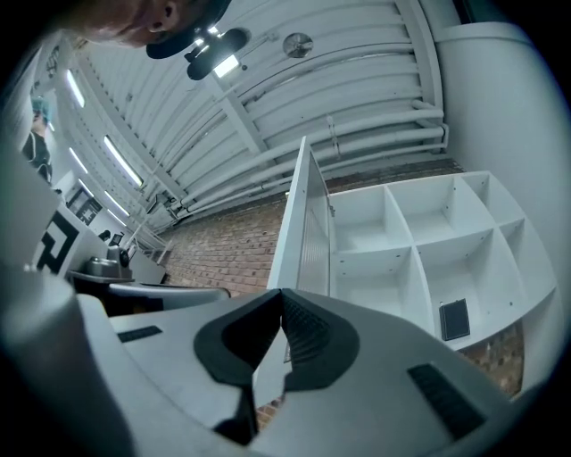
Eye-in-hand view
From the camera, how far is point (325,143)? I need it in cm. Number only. 106.0
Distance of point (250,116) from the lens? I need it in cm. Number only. 119.8
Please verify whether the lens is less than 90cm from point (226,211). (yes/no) No.
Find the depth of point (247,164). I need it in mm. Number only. 1240
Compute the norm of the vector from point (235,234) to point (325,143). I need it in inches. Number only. 47.9
